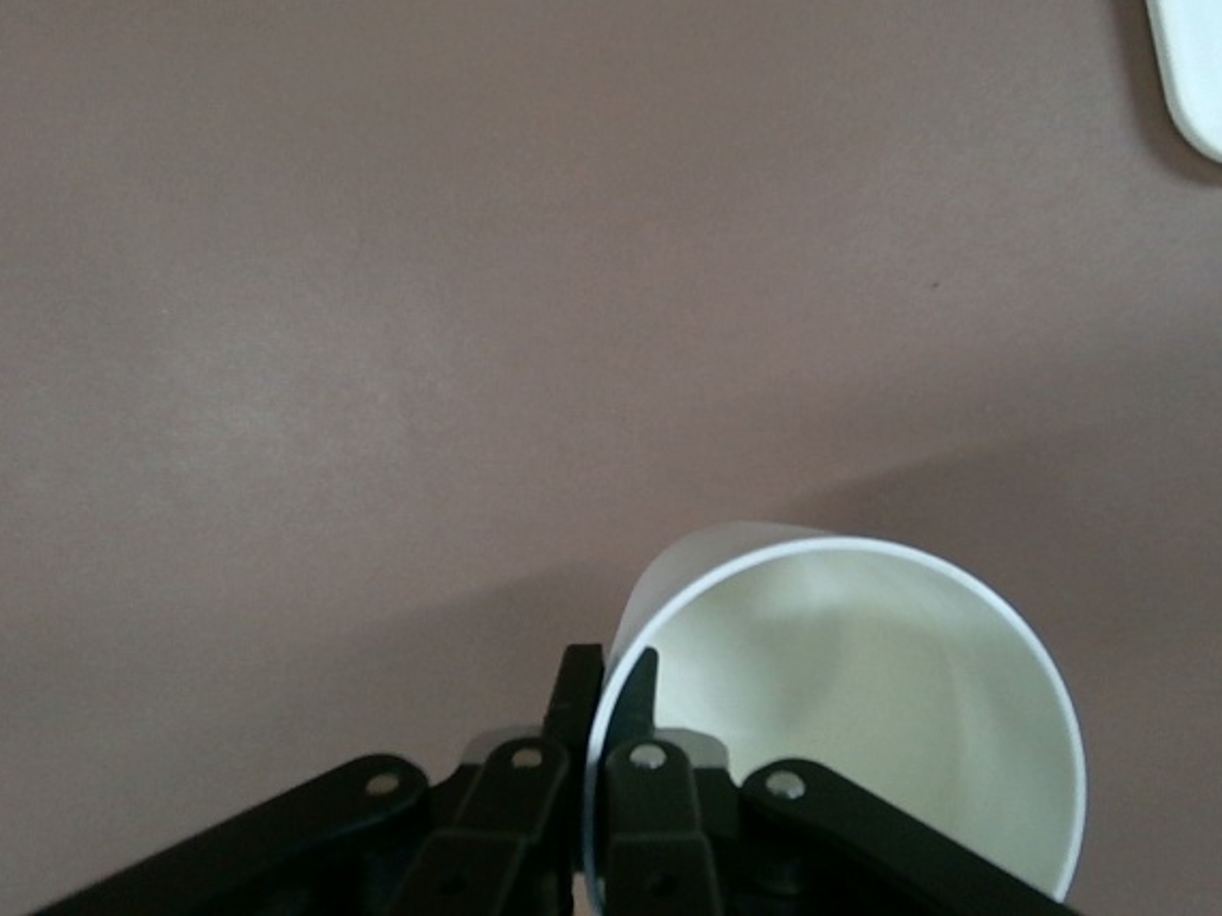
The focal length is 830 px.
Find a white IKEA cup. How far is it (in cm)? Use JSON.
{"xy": [859, 658], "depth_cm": 19.9}
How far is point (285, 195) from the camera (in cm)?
30.2
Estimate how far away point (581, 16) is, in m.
0.302
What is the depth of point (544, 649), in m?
0.306
